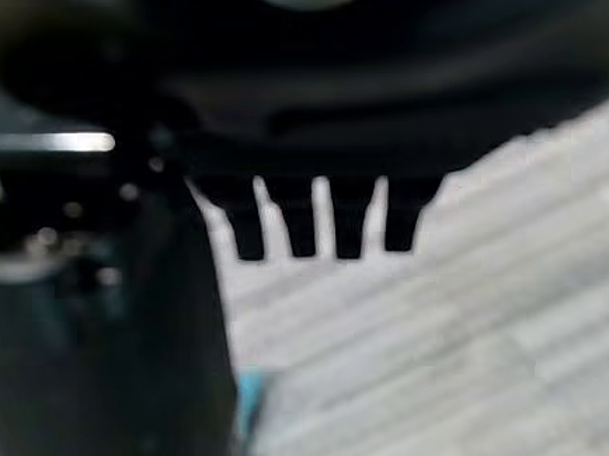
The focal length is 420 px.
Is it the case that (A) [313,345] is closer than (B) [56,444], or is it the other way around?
(B) [56,444]

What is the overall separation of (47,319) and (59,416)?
0.020 metres

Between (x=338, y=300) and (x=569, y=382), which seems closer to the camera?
(x=569, y=382)

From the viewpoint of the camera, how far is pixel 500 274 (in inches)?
25.56

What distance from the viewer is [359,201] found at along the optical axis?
120 mm

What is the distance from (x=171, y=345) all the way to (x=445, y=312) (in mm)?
627

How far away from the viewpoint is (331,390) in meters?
0.631

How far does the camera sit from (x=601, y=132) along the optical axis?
0.730 metres

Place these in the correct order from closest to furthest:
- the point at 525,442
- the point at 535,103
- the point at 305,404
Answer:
the point at 535,103
the point at 525,442
the point at 305,404

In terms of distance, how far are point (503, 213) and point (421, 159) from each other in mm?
709

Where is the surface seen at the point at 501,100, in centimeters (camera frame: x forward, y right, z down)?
(5.8, 2.7, -1.8)

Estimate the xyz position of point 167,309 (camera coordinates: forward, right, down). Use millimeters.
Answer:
(76, -24, 14)

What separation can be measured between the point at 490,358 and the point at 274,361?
13.37 inches

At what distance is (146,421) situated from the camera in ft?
0.250

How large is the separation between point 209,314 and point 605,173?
0.809 metres

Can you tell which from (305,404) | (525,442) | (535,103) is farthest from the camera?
(305,404)

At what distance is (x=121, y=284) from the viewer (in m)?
0.067

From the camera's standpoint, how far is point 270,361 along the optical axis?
2.268 feet

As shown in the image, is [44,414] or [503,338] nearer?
[44,414]

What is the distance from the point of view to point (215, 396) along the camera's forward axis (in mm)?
88

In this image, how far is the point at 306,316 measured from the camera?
2.344 feet

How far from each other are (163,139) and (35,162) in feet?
0.060

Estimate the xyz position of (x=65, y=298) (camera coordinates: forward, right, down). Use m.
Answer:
(0.063, -0.034, 0.010)
